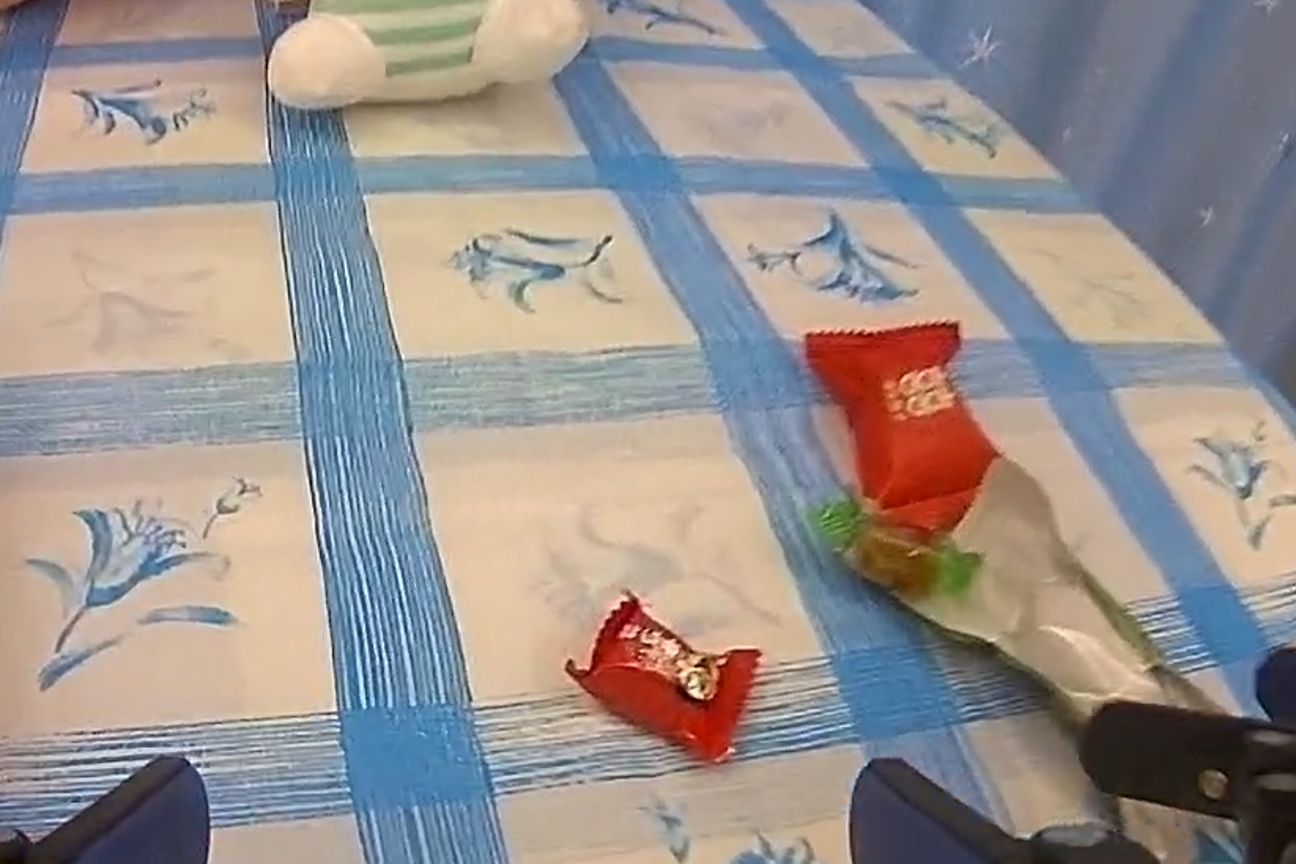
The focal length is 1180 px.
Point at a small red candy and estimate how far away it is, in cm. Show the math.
Position in the image: (662, 685)
Opposite edges: (592, 645), (742, 710)
Size in pixels = sqrt((742 - 592)**2 + (710 - 645)**2) = 163 px
Actual size ~ 3.7 cm
Distance = focal length * actual size / size in pixels = 1180 * 3.7 / 163 = 26.8 cm
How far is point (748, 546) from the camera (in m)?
0.302
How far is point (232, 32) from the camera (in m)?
0.465
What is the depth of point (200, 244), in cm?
35.5
